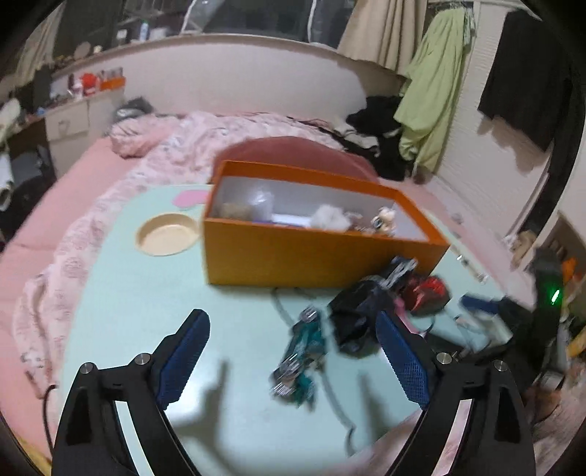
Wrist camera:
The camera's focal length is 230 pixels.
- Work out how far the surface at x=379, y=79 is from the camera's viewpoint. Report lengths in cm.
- 112 centimeters
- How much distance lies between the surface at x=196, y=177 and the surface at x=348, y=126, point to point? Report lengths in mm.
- 1080 millimeters
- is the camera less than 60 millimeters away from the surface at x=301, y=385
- no
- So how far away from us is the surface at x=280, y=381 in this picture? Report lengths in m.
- 0.12 meters
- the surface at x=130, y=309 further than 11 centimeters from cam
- yes
